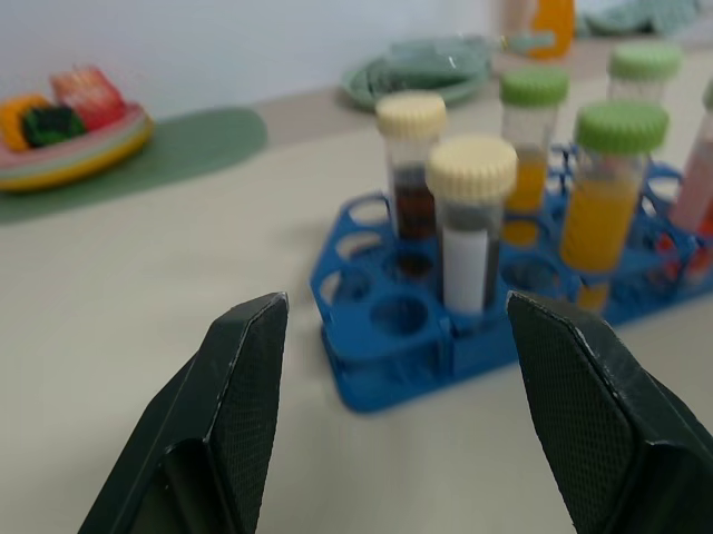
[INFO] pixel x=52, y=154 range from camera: 432 mm.
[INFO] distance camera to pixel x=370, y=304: 209 mm.
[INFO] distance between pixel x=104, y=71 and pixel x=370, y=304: 525 mm.
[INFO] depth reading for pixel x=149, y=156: 508 mm.
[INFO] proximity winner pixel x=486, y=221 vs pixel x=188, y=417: Pixel x=188, y=417.
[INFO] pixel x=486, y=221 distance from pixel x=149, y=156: 460 mm.
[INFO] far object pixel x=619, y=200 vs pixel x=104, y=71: Pixel x=104, y=71.
